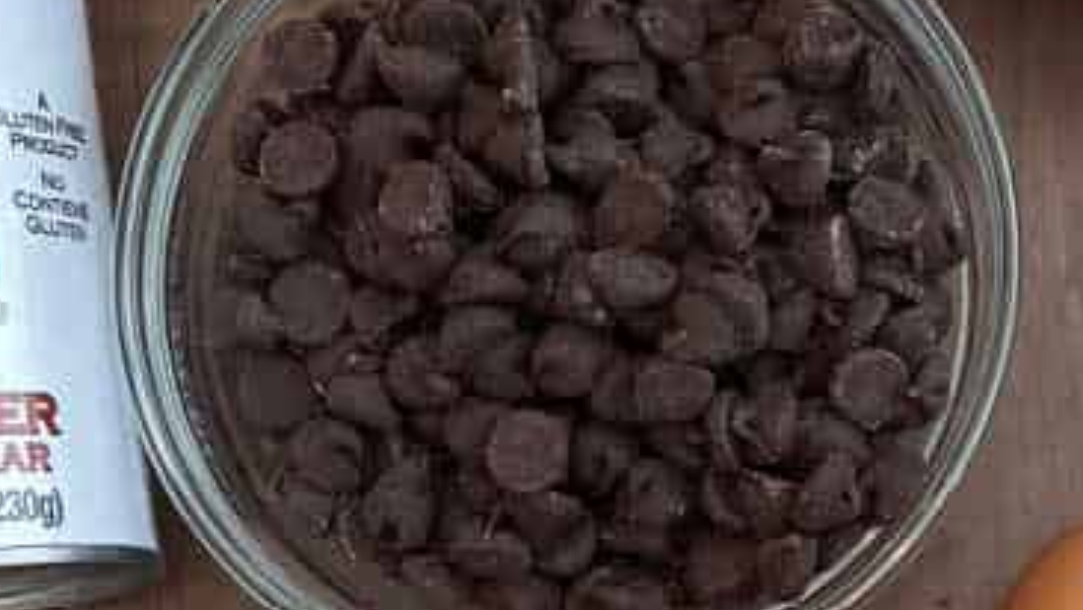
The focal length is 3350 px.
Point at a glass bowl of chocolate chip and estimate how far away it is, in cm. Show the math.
Position in the image: (566, 267)
Opposite edges: (143, 401), (995, 134)
Size in pixels = sqrt((995 - 143)**2 + (401 - 134)**2) = 893 px
Physical size ~ 11.8 cm
Depth = focal length * physical size / size in pixels = 3350 * 11.8 / 893 = 44.3 cm
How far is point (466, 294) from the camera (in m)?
0.434
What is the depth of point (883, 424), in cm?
44.1
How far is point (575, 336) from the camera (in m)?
0.432
